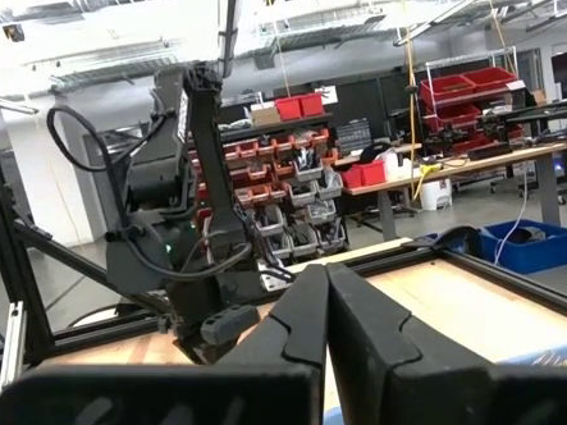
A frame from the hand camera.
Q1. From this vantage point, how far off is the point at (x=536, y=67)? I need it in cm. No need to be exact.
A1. 474cm

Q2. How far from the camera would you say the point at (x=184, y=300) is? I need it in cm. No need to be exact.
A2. 43cm

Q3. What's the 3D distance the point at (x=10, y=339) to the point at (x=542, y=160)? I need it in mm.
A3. 3016mm

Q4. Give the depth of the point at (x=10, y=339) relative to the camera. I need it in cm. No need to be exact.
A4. 62cm

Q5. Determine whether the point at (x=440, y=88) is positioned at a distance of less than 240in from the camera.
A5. yes

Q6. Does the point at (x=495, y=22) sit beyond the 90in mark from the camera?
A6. yes

